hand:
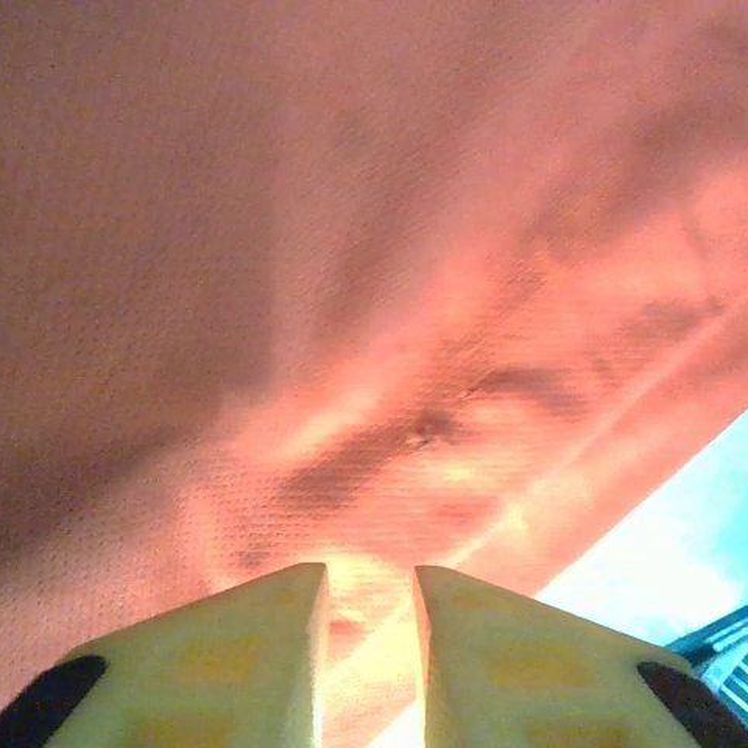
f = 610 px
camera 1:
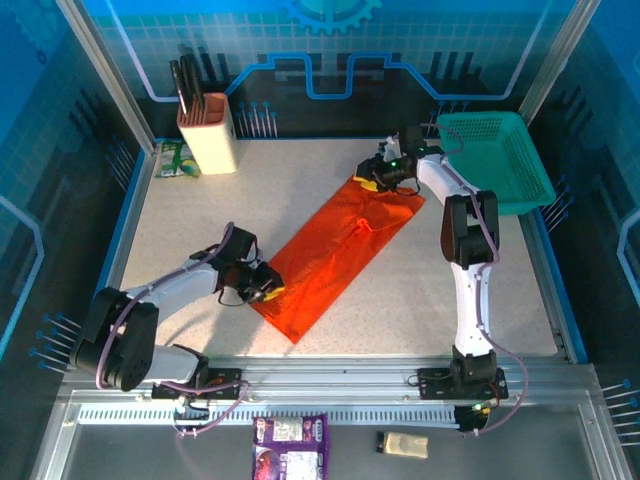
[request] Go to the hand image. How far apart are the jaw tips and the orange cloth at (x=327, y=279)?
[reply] 52 mm
